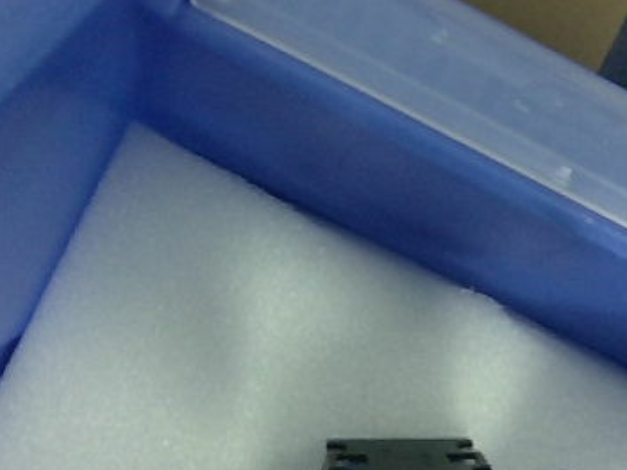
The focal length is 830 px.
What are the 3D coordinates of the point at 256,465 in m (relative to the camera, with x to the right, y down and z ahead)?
(-0.013, 0.052, 0.188)

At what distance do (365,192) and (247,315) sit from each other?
0.131ft

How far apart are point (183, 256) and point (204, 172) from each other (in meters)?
0.019

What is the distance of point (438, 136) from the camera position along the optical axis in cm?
14.3

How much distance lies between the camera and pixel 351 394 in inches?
7.34

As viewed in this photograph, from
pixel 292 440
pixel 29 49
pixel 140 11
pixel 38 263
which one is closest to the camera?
pixel 29 49

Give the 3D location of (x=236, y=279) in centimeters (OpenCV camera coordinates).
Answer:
(-1.7, 1.0, 18.4)

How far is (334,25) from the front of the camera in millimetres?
143

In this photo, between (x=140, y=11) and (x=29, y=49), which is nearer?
(x=29, y=49)

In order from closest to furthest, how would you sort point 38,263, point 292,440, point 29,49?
point 29,49
point 38,263
point 292,440

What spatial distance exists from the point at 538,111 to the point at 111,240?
0.094 metres

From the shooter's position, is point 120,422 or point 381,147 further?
point 120,422

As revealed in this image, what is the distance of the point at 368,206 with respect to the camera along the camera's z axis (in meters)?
0.172

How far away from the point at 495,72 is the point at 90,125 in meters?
0.074

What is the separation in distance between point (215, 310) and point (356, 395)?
37 mm

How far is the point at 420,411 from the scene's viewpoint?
187mm

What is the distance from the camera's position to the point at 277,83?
0.145m

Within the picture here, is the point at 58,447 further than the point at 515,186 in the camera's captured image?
Yes

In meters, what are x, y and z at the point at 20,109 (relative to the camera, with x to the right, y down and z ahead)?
(-0.040, -0.017, 0.116)

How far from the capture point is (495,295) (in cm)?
18.4

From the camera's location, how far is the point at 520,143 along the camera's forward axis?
0.474 feet

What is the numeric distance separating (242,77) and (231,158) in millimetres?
33

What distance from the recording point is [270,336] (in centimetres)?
18.5
